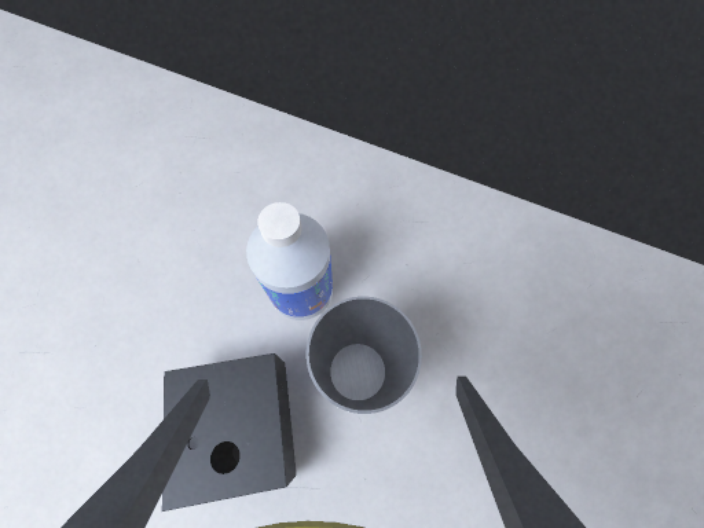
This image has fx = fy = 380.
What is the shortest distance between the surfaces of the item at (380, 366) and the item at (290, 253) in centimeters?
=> ~3.2 cm
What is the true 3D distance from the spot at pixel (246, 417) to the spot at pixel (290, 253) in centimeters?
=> ~14.0 cm
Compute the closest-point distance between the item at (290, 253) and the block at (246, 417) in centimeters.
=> ~4.5 cm
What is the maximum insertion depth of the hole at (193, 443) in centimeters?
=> ~0.3 cm
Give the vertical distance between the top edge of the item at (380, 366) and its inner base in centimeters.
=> ~12.5 cm
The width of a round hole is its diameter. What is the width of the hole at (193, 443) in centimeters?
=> ~0.9 cm
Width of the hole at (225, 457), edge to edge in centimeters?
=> ~2.3 cm
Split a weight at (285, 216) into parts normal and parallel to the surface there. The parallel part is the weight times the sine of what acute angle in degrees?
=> ~0°
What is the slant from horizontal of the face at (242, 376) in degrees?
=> ~0°
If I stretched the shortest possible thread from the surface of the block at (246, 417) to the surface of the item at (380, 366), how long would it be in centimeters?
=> ~3.4 cm
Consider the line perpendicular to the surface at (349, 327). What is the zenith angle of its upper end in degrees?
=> ~84°
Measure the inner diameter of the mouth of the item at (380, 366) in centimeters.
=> ~7.7 cm
